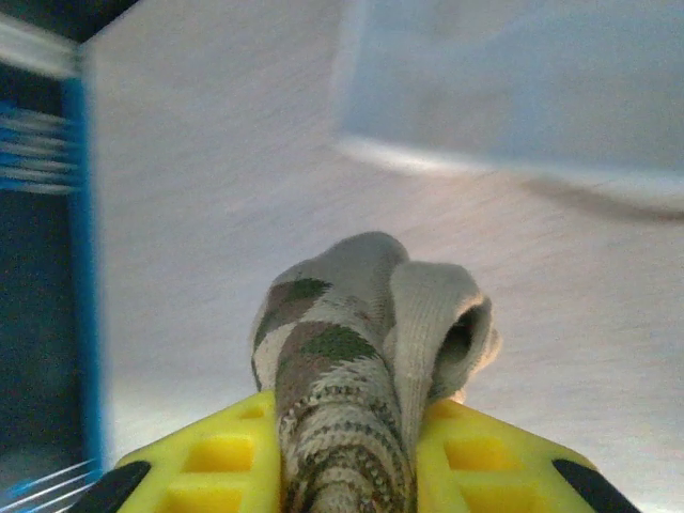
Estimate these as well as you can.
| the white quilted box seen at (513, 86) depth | 19.6 cm. |
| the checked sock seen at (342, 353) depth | 7.4 cm. |
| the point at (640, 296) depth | 24.9 cm. |
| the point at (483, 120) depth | 19.6 cm. |
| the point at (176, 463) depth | 6.4 cm. |
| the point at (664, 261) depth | 24.2 cm. |
